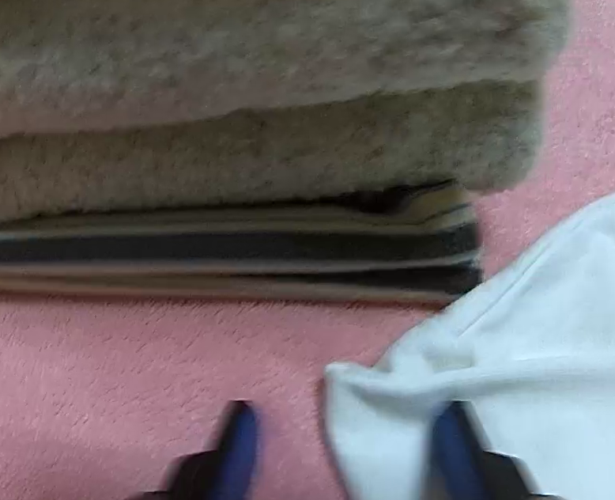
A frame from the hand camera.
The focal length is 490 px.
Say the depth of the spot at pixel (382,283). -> 0.122 m.
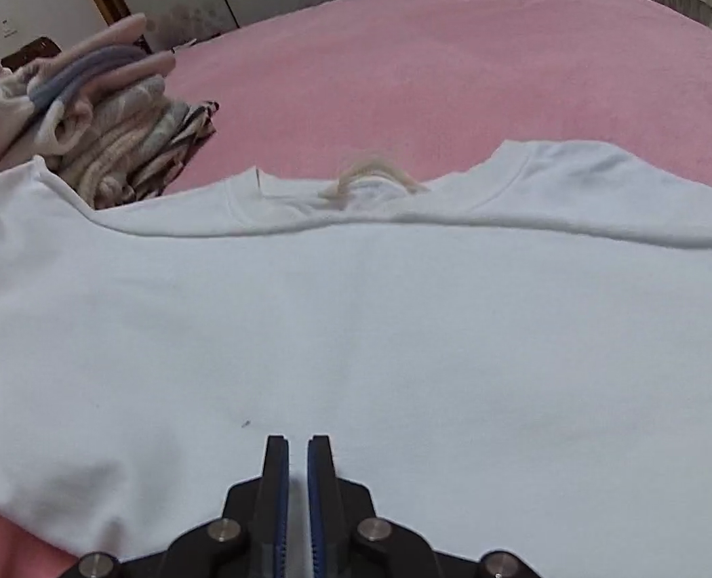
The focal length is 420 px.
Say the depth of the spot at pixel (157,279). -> 0.195 m.
